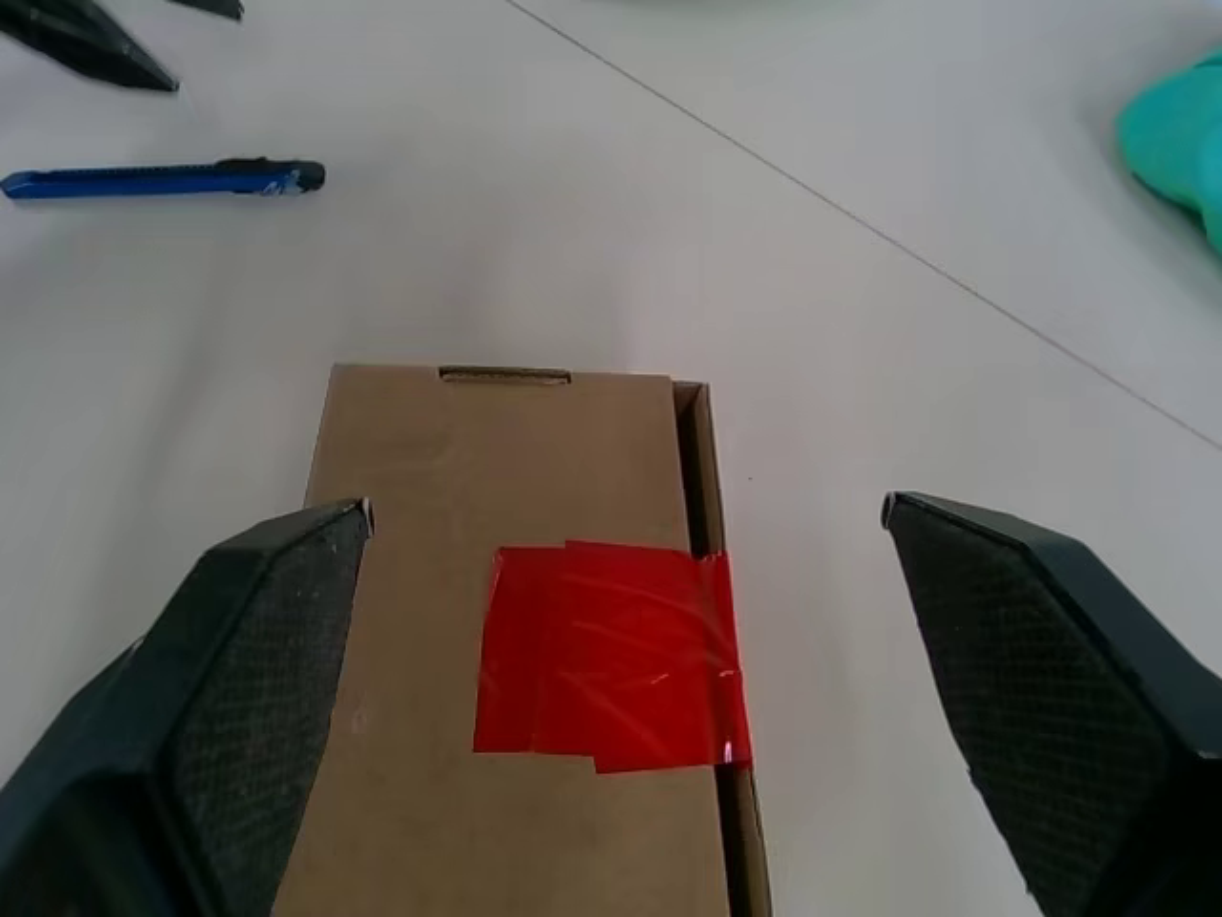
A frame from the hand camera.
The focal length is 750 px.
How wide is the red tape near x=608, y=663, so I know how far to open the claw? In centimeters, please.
Something like 5 centimeters.

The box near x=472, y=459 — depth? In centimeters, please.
Approximately 17 centimeters.

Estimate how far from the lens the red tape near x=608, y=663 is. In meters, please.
Approximately 0.15 meters.

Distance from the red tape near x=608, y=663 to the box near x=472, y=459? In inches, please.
Approximately 2 inches.

